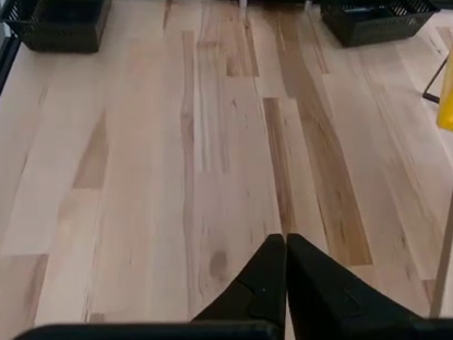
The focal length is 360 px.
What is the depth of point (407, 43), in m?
0.558
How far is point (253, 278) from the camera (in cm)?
7.4
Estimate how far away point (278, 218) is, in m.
0.374
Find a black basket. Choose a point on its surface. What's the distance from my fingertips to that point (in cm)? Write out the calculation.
Where the fingertips would meet: at (292, 250), depth: about 10.9 cm
Black basket: at (365, 27), depth: about 51.6 cm
Forward = object depth - fingertip depth = 51.6 - 10.9 = 40.7 cm
Right of the fingertips: about 14.6 cm
Down from the fingertips: about -25.5 cm
Straight-line distance = sqrt(forward^2 + right^2 + down^2) = sqrt(40.7^2 + 14.6^2 + (-25.5)^2) = 50.2 cm
